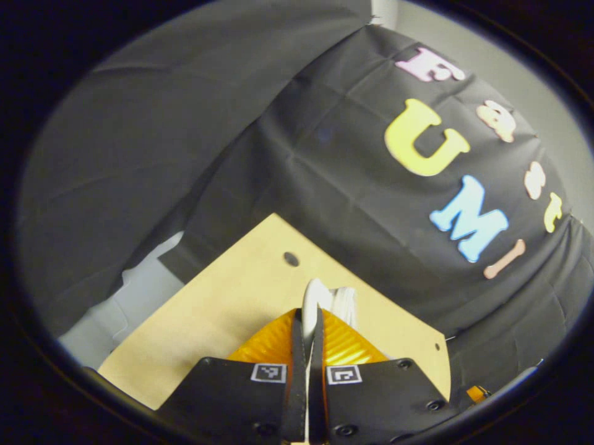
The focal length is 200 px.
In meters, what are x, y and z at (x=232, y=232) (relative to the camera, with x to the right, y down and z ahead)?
(-0.386, 0.068, 1.145)

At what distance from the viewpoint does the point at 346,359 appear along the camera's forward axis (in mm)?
70

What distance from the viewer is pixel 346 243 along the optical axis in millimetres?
978

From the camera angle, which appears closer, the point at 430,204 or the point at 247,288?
the point at 247,288

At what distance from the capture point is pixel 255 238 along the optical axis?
612 millimetres

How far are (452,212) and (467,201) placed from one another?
4.64 inches

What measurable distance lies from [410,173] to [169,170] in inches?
42.51

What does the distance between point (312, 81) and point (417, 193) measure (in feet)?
2.785

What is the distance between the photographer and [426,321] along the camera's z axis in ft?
3.068

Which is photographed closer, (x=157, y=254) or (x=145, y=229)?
(x=145, y=229)

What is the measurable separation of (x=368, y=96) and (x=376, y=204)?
24.74 inches

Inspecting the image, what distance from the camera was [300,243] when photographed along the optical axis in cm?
74.1

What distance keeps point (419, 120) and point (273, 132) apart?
74.3cm

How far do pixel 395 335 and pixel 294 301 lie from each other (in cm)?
47.4

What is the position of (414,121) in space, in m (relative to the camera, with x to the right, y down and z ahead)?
(0.557, -0.567, 0.719)

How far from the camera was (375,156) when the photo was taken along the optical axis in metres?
0.831

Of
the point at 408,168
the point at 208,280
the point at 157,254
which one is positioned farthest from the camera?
the point at 157,254

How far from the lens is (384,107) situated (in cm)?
73.9

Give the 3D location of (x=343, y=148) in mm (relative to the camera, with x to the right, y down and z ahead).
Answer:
(213, -400, 861)

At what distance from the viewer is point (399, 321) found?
0.682m

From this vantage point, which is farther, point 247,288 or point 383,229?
point 383,229

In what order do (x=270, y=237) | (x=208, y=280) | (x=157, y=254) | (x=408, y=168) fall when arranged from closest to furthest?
(x=208, y=280) < (x=270, y=237) < (x=408, y=168) < (x=157, y=254)

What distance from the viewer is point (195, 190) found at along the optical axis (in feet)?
3.302
